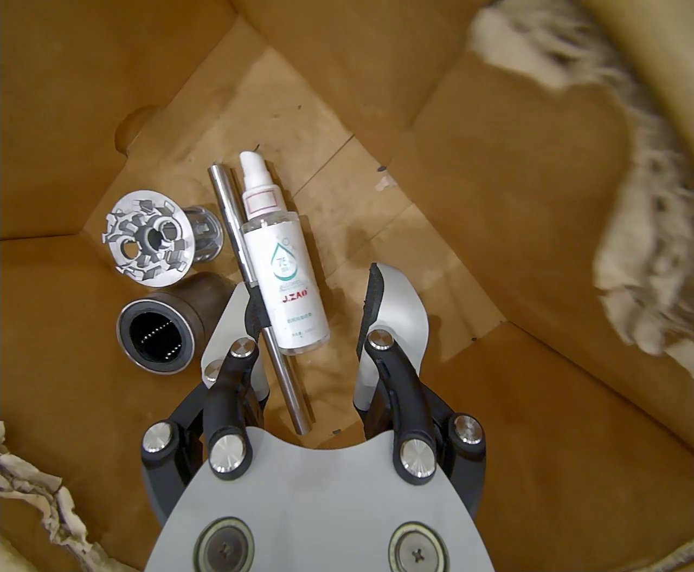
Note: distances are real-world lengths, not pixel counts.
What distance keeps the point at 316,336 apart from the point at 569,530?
0.479 feet

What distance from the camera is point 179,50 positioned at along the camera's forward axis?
0.507 feet

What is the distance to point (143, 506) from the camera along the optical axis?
135mm

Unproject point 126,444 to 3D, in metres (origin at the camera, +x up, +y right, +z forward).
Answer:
(-0.098, -0.120, 0.150)

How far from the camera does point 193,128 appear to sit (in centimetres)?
19.0

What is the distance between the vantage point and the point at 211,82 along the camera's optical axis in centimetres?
18.1

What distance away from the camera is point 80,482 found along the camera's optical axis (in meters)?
0.122

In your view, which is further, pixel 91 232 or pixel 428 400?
pixel 91 232

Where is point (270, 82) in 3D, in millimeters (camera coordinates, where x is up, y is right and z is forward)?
(140, -42, 180)

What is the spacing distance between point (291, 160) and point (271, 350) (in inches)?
5.85

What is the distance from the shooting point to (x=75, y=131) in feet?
0.478

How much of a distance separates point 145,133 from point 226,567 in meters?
0.253

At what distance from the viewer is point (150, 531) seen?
0.129m

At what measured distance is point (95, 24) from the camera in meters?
0.107

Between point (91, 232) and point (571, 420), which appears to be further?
point (91, 232)

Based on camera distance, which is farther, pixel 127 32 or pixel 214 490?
pixel 127 32

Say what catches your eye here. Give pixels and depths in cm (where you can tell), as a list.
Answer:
- spray bottle (282, 271): 16.8 cm
- box (543, 207)
- dark sleeve (157, 329): 17.6 cm
- thin metal rod (239, 233)

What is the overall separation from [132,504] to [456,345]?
229 millimetres
